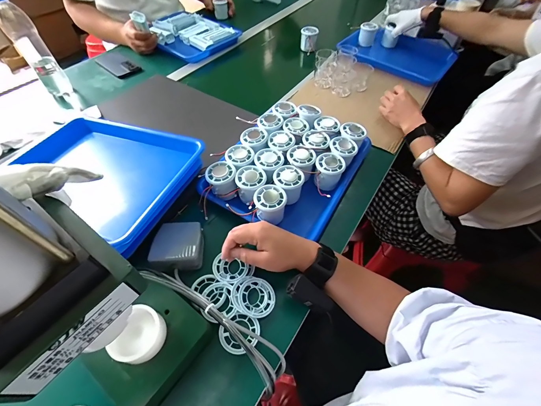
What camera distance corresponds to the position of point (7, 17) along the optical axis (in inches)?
23.53

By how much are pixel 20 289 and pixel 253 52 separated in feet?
6.39

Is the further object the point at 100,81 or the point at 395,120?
the point at 100,81

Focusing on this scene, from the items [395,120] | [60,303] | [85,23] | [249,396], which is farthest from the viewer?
[85,23]

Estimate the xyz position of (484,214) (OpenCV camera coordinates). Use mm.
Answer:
(511, 27, 628)

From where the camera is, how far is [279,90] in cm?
197.9

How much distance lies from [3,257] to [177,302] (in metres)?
0.25

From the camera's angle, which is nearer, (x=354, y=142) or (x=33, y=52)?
(x=354, y=142)

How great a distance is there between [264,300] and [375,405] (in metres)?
0.19

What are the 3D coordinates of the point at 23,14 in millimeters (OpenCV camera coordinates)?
(-577, -440, 614)

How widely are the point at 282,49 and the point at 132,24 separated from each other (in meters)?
1.28

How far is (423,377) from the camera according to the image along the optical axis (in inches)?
10.93

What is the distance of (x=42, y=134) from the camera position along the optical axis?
24.65 inches

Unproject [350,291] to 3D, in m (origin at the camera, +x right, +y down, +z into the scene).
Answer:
(0.119, 0.131, 0.391)

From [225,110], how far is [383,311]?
0.62 metres

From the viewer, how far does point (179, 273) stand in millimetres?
430

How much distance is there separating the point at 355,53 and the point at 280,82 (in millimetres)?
1245

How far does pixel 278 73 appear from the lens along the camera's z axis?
1.94m

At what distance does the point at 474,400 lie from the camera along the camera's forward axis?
209mm

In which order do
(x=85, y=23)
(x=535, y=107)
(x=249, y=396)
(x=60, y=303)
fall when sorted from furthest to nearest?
1. (x=85, y=23)
2. (x=535, y=107)
3. (x=249, y=396)
4. (x=60, y=303)

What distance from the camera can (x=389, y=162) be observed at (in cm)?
61.5

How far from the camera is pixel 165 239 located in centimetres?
43.9

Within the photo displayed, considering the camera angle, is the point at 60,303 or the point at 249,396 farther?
the point at 249,396
